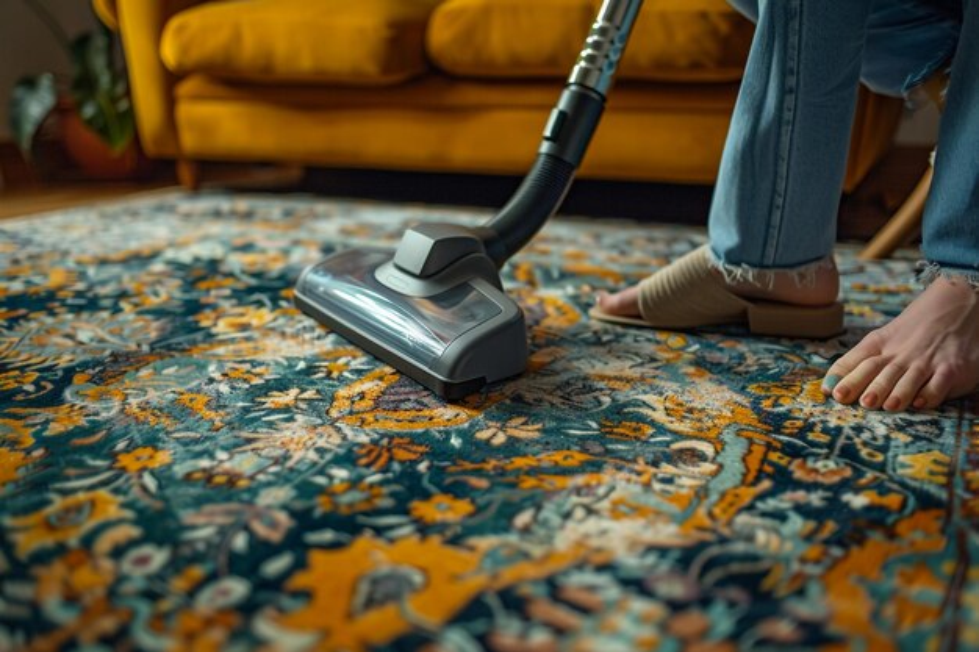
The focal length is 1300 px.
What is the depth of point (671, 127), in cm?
182.7
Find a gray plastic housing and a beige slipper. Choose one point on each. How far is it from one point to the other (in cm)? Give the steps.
Gray plastic housing: pixel (419, 324), depth ≈ 116.7 cm
Beige slipper: pixel (720, 305), depth ≈ 131.3 cm
Difference across the image ≈ 29.6 cm
Depth difference = 131.3 - 116.7 = 14.6 cm
Total distance = √(difference across the image² + depth difference²) = √(29.6² + 14.6²) = 33.0 cm
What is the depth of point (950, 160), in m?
1.154
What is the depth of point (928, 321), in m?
1.149
